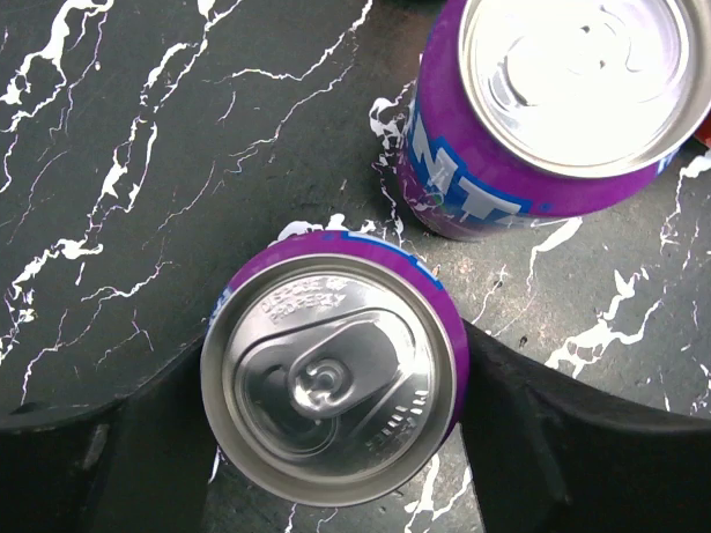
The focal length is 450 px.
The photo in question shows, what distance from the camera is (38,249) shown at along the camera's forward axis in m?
0.213

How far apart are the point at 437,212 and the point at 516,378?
7.4cm

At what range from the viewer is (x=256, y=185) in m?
0.210

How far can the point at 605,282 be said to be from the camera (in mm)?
205

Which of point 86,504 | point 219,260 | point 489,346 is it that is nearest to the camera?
point 86,504

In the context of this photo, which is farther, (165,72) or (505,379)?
(165,72)

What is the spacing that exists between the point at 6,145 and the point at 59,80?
0.041 meters

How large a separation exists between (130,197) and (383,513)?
0.190 metres

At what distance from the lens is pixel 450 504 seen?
0.676ft

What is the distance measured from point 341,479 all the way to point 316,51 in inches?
7.20

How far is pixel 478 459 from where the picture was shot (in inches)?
4.59

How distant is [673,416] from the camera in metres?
0.076

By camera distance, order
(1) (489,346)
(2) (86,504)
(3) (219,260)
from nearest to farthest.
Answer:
1. (2) (86,504)
2. (1) (489,346)
3. (3) (219,260)

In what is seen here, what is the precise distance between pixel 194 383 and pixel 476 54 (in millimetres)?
100

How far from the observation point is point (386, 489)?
105 mm

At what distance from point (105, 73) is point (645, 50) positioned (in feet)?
0.721

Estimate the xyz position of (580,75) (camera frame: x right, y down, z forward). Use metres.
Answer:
(0.046, -0.039, 0.093)

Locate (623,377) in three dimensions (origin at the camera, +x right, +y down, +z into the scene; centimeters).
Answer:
(12.1, 5.0, 20.4)

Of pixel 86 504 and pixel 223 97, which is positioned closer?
pixel 86 504

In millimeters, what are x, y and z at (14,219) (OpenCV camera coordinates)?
(-165, -23, 213)

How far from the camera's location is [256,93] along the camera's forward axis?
0.689ft

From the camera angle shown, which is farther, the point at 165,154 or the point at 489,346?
the point at 165,154

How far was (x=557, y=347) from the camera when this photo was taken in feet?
0.673
